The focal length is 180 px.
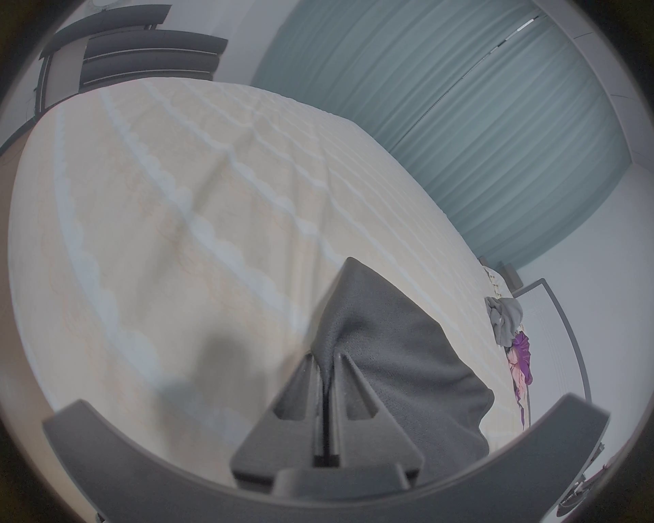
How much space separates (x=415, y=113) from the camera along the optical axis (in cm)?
101.6

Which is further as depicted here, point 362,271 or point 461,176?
point 461,176

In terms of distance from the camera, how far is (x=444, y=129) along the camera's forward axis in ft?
3.25

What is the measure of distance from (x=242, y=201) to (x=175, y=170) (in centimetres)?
6.5

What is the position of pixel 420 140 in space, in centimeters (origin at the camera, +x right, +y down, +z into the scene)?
(73.9, -96.4, 112.2)

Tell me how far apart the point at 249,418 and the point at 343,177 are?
31.9cm

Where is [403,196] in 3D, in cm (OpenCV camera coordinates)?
(22.7, -19.4, 47.7)

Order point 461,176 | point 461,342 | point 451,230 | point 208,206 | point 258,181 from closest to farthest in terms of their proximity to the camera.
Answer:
point 208,206 < point 258,181 < point 461,342 < point 451,230 < point 461,176

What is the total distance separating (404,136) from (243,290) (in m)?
1.61

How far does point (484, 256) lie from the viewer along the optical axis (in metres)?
1.37

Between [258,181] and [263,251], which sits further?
[258,181]

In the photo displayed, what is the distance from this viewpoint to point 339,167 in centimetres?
30.1

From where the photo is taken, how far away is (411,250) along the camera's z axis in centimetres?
28.9

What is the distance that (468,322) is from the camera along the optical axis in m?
0.31

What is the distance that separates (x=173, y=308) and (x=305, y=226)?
123 millimetres

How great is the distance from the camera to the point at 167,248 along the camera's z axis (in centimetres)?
8.3

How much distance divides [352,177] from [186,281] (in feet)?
1.00

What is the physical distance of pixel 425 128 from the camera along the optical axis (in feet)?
3.45

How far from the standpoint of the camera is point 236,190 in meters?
0.14

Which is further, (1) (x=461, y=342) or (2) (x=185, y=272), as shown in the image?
(1) (x=461, y=342)

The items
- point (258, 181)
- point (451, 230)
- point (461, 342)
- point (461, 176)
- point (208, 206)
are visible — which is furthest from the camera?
point (461, 176)

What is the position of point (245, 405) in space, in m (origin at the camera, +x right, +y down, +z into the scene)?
(-0.041, 0.072, 0.069)

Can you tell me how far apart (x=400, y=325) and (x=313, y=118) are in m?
0.58
